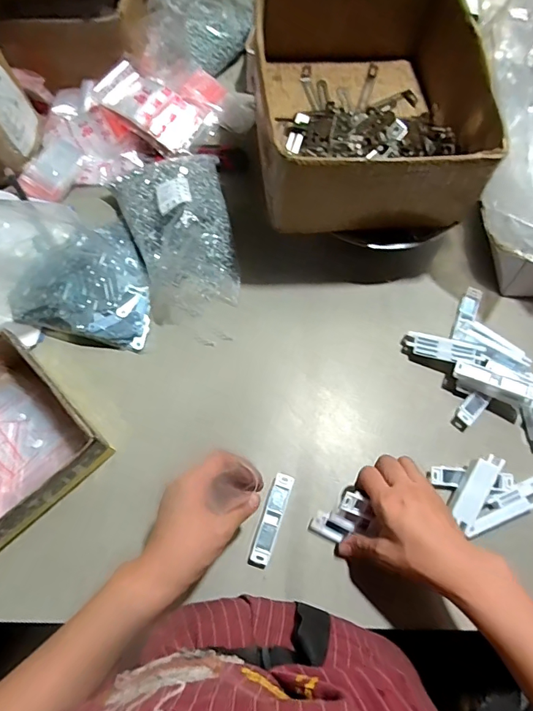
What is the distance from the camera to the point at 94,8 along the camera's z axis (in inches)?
25.70

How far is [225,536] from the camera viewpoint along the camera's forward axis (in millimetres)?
396

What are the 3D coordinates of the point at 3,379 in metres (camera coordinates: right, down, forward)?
(-0.314, 0.029, 0.547)

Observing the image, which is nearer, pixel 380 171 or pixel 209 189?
pixel 380 171

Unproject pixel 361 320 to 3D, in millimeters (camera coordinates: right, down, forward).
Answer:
(122, -44, 585)

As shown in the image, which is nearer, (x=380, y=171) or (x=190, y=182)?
(x=380, y=171)

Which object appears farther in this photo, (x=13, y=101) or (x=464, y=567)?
(x=13, y=101)

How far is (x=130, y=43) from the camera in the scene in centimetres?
68.8

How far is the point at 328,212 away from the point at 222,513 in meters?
0.355

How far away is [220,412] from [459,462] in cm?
29.4

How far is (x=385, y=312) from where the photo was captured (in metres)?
0.587

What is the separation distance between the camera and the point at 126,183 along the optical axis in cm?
61.7

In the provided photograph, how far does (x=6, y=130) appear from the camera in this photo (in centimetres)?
60.7

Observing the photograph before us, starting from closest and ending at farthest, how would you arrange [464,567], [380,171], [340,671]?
[340,671] → [464,567] → [380,171]

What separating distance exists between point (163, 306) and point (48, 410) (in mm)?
192

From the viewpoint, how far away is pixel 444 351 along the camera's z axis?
0.565 m

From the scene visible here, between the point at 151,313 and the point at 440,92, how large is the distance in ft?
1.595

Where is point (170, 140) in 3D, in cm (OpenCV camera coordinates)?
(-14.0, -31.4, 67.1)

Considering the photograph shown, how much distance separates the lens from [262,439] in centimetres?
56.3

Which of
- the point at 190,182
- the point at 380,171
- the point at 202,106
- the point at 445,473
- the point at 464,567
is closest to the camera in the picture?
the point at 464,567

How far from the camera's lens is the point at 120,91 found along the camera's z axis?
2.182 ft

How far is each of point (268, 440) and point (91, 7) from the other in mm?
655

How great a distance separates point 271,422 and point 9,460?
11.75 inches
